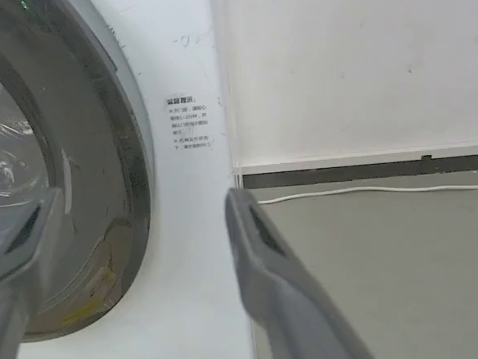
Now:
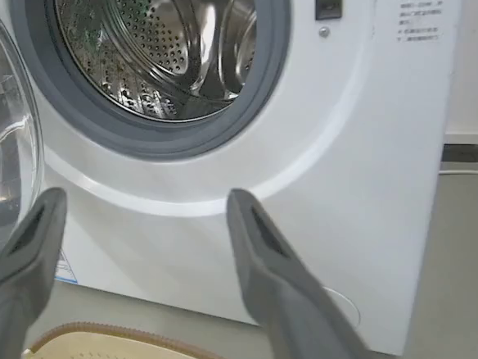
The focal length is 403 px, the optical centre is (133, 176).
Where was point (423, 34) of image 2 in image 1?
[197, 141]
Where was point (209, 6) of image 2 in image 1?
hidden
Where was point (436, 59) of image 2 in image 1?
[214, 163]
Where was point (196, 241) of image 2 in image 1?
hidden
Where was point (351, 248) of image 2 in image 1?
[188, 325]
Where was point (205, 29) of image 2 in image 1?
hidden
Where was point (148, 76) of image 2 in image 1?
out of view
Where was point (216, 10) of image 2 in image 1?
hidden
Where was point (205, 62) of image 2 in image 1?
hidden
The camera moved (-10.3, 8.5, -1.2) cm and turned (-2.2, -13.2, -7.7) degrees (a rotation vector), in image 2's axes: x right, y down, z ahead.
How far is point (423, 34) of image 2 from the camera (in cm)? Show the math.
In image 1: (197, 141)
Lens distortion: too large to triangulate
Depth by eye ≈ 31.3 cm
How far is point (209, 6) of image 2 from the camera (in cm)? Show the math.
In image 1: hidden, so can't triangulate
Depth by eye ≈ 75.0 cm
